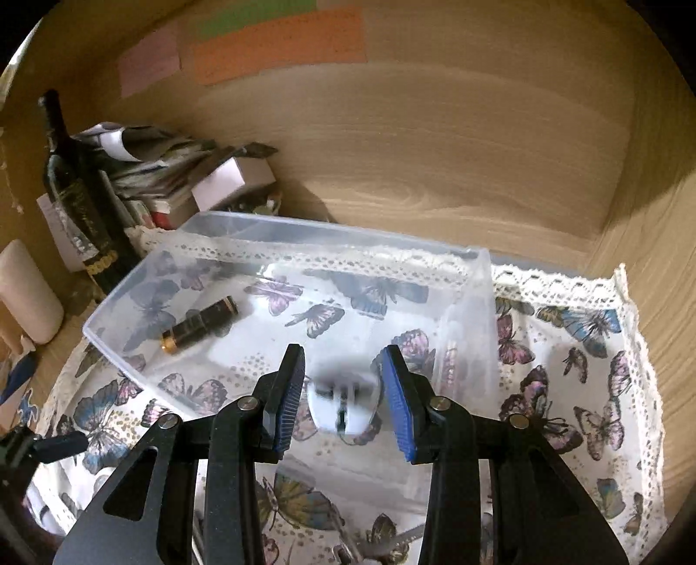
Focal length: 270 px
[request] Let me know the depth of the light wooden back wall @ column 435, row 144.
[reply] 9.3 inches.
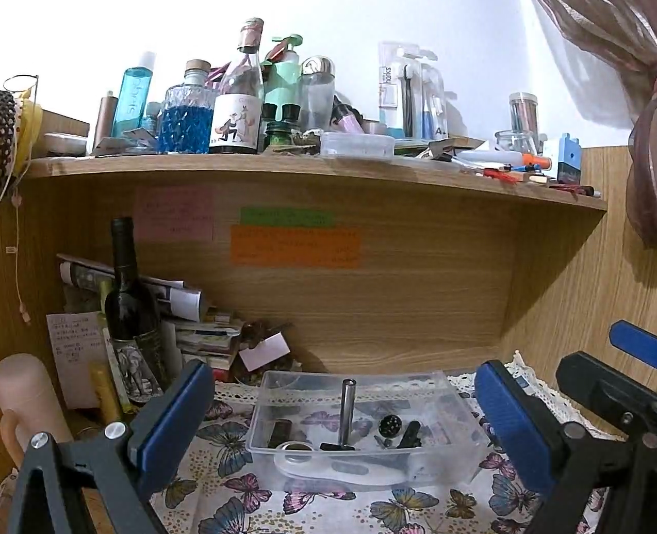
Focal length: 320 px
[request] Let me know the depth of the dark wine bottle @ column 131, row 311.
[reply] 12.1 inches.
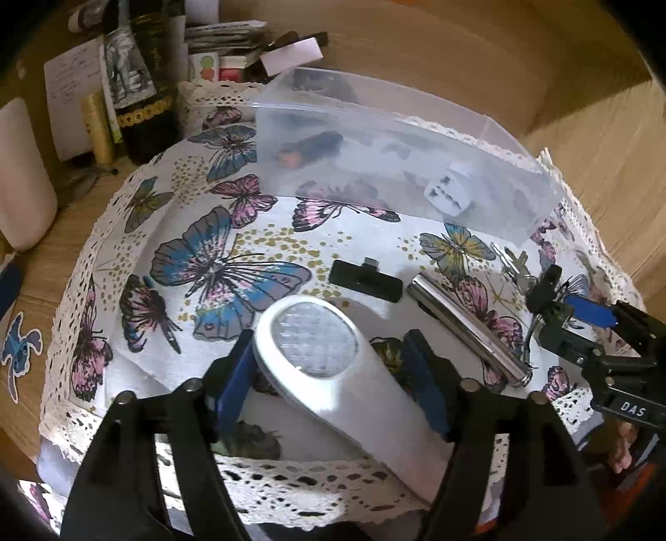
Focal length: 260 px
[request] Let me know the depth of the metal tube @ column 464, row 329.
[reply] 5.2 inches.
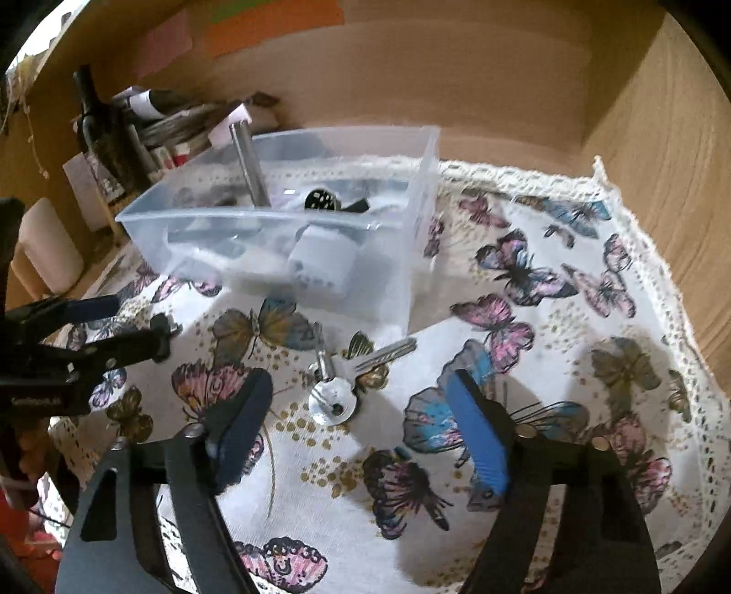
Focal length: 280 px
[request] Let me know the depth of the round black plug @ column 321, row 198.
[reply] 8.7 inches.
